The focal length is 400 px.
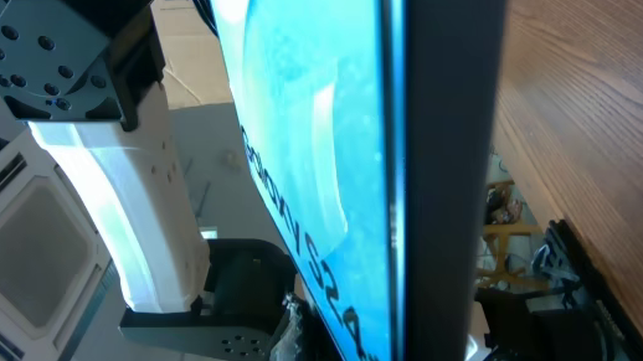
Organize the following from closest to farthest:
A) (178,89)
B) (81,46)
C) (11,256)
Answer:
(81,46), (178,89), (11,256)

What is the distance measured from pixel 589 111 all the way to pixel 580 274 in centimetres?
18.3

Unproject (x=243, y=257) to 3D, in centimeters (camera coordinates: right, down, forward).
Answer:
(-6.9, 6.9, 36.7)

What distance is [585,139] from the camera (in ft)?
1.443

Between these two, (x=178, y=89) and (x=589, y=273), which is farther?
(x=178, y=89)

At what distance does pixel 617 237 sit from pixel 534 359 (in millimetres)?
150

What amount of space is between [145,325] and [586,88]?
496mm

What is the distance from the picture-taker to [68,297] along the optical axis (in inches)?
88.23

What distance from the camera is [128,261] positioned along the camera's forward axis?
0.942ft

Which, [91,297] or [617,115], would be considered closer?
[617,115]

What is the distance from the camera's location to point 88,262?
2401 millimetres

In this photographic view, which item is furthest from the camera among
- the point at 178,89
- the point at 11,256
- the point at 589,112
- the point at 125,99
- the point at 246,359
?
the point at 11,256

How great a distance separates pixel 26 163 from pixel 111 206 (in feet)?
7.303

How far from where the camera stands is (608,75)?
0.394m

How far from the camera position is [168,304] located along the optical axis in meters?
0.316

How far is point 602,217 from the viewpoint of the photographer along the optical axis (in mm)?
418

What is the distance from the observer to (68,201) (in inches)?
90.07

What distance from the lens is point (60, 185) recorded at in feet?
7.335

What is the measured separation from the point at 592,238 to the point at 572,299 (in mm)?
73

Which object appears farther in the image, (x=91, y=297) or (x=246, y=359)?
(x=91, y=297)

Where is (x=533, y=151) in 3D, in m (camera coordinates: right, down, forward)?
(0.306, -0.041, 0.565)

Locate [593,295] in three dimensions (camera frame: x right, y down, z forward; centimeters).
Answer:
(28.9, 12.2, 41.1)

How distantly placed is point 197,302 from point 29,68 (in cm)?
20.8
